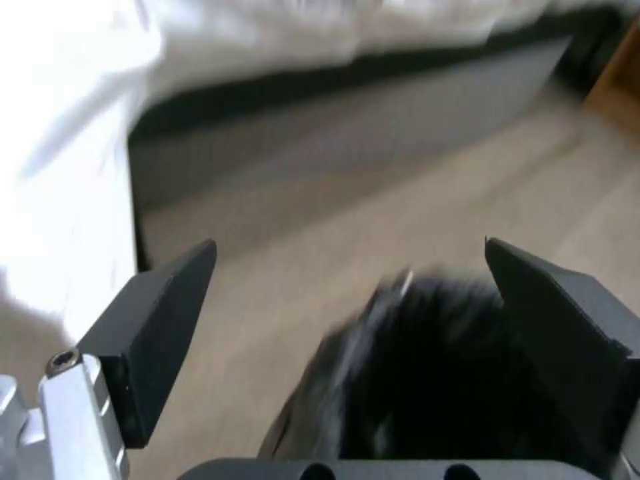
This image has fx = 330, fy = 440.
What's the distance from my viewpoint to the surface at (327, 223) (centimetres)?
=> 62.5 centimetres.
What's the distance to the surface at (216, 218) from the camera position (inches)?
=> 22.8 inches.
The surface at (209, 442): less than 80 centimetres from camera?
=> Yes.
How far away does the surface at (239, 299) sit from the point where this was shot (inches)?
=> 19.9 inches.
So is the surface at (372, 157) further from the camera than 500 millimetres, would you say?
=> Yes.
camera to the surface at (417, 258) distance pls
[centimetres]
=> 62.3 centimetres.
